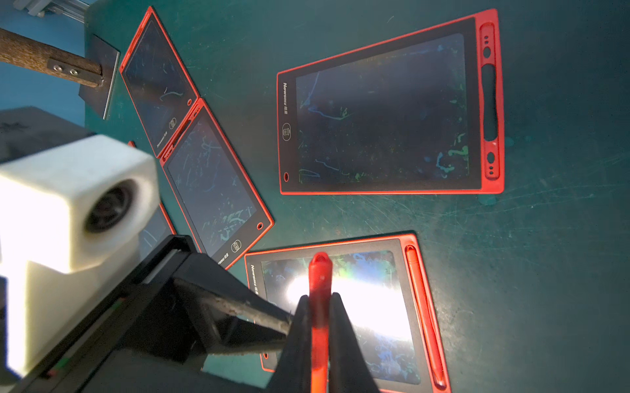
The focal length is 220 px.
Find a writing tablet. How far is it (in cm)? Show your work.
Position in the image: (390, 112)
Endpoints: (277, 107), (502, 101)
Size in pixels = √((502 − 277)² + (107 − 101)²) = 225 px
True size ≈ 22.8 cm
Distance from the camera = focal length × true size ÷ size in pixels = 220 × 22.8 ÷ 225 = 22.3 cm
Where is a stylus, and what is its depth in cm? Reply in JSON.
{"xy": [427, 322], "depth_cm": 21.0}
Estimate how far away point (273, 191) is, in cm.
28.8
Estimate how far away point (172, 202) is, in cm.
38.1
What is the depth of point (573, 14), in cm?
16.6
